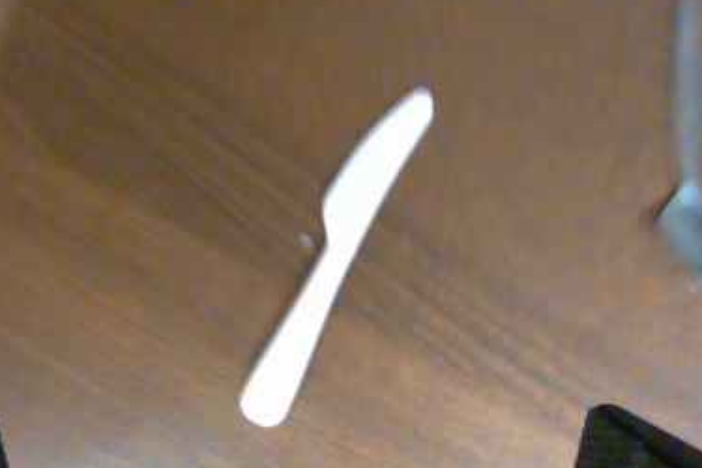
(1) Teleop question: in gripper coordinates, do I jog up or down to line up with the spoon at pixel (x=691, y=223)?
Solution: down
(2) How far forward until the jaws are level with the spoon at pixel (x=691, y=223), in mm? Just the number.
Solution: 164
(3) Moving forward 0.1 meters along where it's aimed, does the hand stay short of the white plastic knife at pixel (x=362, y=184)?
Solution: Yes.
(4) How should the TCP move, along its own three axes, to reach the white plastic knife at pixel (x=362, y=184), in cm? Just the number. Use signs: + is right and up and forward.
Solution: (3.1, -3.6, 19.5)
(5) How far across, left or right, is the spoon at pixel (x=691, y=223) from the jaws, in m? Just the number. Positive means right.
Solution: 0.172
